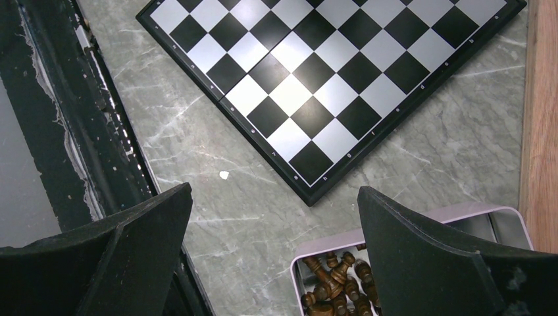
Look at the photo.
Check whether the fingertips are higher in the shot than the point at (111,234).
Yes.
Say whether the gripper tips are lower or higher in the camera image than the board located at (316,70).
The gripper tips are lower in the camera image.
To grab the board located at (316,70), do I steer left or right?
Compared with the jaws, the board located at (316,70) is off to the right.
